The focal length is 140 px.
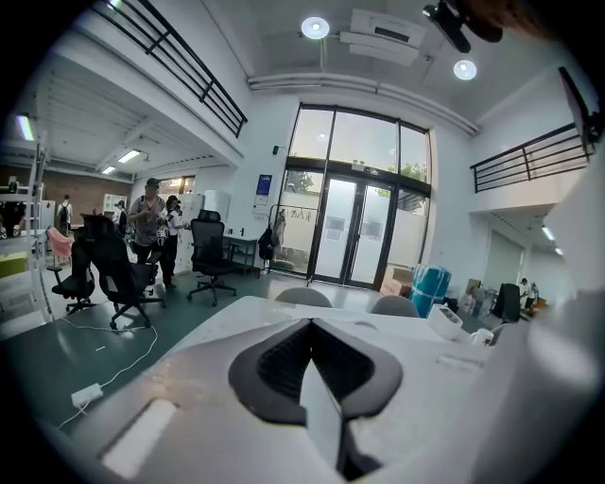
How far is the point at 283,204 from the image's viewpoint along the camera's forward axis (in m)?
3.011

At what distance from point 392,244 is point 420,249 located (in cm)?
73.2

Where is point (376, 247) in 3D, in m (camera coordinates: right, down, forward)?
(1.516, 0.047, 2.864)

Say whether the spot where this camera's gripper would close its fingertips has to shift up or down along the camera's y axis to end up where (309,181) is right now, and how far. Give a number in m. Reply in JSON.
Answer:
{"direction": "up", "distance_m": 1.429}

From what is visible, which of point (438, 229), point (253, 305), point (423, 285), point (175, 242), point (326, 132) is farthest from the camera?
point (326, 132)

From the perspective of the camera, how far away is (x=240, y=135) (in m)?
2.711

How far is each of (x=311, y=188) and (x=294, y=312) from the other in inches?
109.55

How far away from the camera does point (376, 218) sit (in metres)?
2.816

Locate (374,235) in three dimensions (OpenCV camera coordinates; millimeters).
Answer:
(1466, -194, 2851)

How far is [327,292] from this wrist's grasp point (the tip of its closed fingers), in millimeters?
2593

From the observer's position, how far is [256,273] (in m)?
2.775

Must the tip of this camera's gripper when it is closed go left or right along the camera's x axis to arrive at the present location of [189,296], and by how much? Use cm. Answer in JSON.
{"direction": "left", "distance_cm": 150.1}

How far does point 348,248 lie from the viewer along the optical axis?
2.930 metres

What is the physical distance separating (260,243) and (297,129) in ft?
9.191

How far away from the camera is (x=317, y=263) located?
3032 millimetres

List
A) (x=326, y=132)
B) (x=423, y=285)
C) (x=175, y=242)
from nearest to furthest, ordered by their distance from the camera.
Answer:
(x=423, y=285), (x=175, y=242), (x=326, y=132)

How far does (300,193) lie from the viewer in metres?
2.955

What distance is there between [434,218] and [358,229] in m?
1.707

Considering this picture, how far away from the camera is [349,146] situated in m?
2.730

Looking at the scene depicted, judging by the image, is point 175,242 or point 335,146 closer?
point 175,242

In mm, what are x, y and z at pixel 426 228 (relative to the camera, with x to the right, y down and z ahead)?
(2726, -377, 2640)

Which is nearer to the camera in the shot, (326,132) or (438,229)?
(438,229)

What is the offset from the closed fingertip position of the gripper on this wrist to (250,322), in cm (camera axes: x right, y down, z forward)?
(-20.5, 22.8, 35.0)

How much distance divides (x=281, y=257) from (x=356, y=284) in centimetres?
175.4

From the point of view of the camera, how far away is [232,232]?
2.879 m

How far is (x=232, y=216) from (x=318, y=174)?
6.793 ft

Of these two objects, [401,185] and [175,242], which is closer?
[175,242]
